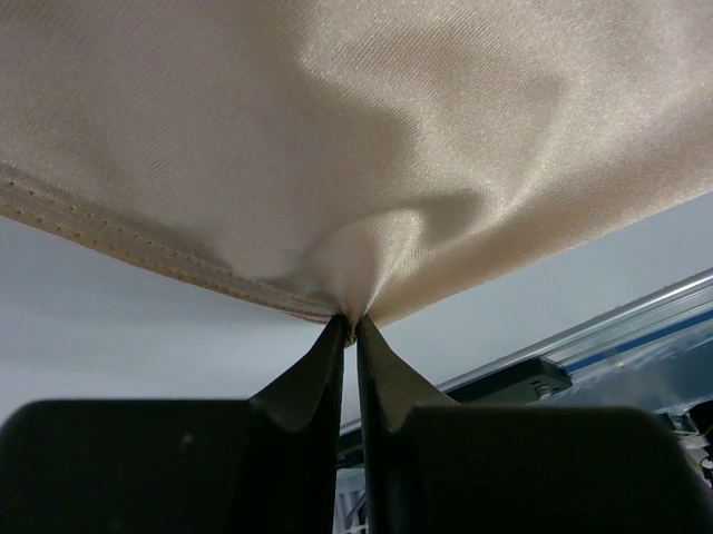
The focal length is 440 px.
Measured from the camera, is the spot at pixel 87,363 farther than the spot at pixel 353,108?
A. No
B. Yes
B
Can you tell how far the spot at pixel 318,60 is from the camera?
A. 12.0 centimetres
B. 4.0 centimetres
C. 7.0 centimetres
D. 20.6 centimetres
C
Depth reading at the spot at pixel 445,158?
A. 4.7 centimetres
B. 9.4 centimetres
B
